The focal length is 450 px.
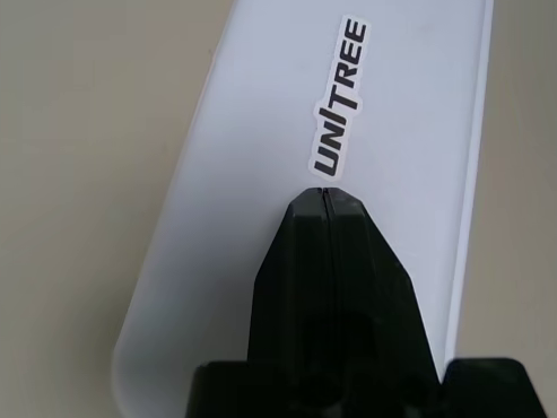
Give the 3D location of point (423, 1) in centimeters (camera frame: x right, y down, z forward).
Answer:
(4.8, -6.9, 14.3)

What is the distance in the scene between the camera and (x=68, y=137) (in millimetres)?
149

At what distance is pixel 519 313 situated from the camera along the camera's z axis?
135 millimetres

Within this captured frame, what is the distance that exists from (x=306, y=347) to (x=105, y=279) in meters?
0.08

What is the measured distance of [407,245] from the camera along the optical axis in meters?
0.12

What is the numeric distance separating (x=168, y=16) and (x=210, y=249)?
88 mm

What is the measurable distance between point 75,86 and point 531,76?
0.17m

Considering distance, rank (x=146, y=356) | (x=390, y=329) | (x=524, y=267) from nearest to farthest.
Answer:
1. (x=390, y=329)
2. (x=146, y=356)
3. (x=524, y=267)

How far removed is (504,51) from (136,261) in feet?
0.49

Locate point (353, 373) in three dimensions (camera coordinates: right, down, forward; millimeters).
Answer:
(11, 23, 64)

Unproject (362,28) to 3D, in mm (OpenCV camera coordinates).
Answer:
(26, -57, 137)

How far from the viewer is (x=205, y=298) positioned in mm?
117

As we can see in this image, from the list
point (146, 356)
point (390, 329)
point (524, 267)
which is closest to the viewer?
point (390, 329)

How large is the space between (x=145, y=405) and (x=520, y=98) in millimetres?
156

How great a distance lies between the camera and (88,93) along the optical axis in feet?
0.50

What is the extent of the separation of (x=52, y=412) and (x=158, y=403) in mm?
39

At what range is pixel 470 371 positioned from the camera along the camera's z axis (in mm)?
65

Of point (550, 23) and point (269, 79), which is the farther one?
point (550, 23)

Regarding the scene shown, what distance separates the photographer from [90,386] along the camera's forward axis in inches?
5.02

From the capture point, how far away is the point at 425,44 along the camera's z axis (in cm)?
13.9

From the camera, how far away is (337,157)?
0.410 feet

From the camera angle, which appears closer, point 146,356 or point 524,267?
point 146,356
